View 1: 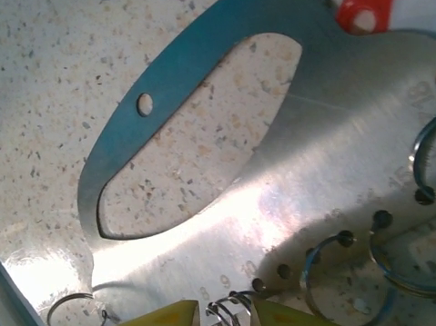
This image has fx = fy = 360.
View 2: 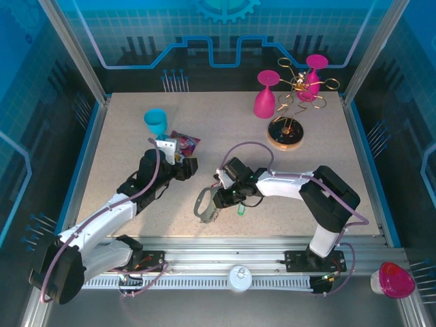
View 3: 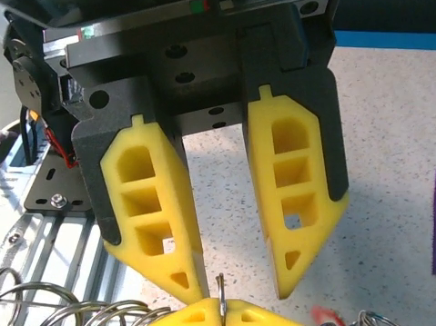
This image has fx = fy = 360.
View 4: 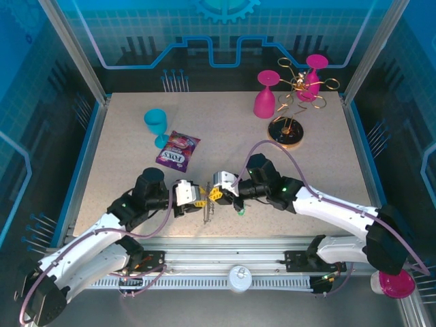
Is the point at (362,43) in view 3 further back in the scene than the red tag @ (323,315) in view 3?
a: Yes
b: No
a
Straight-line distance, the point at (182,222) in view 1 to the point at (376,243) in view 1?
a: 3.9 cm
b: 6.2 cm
b
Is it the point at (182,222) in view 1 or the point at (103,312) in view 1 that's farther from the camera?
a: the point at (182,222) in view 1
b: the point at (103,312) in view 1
b
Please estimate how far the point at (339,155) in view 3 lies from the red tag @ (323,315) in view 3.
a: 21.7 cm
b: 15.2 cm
a
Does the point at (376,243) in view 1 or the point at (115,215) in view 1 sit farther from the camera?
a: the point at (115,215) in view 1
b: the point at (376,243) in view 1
a
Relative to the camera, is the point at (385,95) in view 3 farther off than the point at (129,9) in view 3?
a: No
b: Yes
b
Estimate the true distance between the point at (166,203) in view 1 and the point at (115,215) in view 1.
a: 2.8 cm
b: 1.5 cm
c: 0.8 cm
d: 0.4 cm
a
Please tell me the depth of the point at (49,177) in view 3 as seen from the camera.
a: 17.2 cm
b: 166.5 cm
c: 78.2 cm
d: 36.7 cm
d
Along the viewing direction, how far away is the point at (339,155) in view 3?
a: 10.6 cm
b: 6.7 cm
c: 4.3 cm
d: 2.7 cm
a
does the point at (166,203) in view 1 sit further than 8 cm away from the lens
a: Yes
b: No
a
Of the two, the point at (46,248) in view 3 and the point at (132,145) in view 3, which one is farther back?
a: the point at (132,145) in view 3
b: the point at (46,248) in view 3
b
